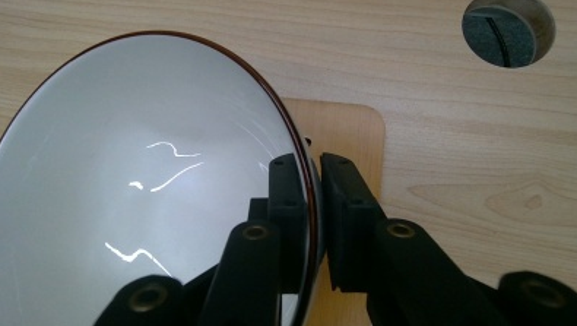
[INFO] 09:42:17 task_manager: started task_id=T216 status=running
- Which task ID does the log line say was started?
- T216
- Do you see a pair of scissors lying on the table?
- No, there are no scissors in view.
- I'd like the distance from the camera to the small wooden board seen at (349, 139).
- Roughly 17.3 centimetres from the viewpoint.
- How far from the camera would you say the white bowl seen at (140, 186) is?
- 16.8 centimetres from the camera.
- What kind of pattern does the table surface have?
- A light wood grain
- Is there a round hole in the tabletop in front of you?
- Yes, at the upper right.
